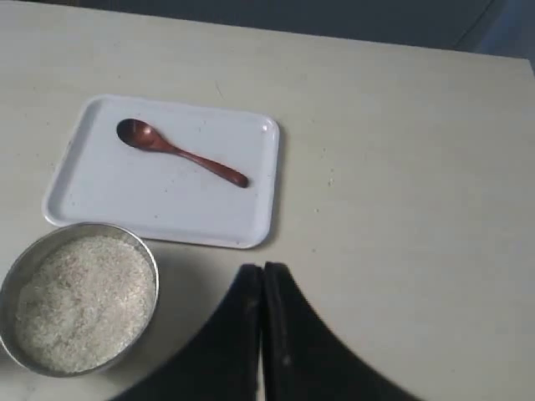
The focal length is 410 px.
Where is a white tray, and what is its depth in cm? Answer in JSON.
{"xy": [93, 201], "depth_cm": 48.1}
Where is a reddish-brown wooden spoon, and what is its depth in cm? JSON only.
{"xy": [180, 154], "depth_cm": 51.7}
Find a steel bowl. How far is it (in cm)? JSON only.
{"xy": [13, 268], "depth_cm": 37.4}
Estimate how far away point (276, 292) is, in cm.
9.7
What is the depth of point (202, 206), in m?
0.489
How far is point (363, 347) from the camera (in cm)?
42.2
